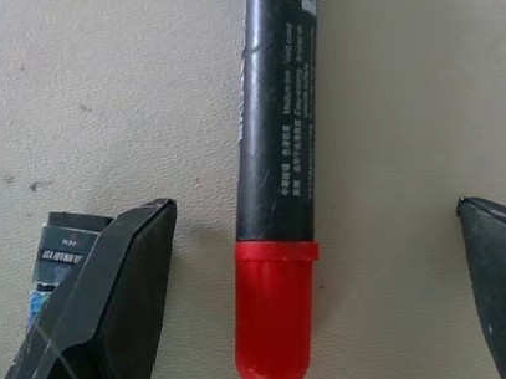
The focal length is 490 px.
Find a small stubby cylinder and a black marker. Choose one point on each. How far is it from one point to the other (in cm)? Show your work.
Small stubby cylinder: at (55, 252), depth ~ 10.4 cm
Black marker: at (272, 114), depth ~ 10.5 cm
Gap across the image ~ 5.5 cm
Depth gap = 10.5 - 10.4 = 0.1 cm
Straight-line distance = sqrt(gap across the image**2 + depth gap**2) = sqrt(5.5**2 + 0.1**2) = 5.5 cm
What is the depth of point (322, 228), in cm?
11.5
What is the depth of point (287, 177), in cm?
10.4
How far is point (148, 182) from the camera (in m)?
0.118
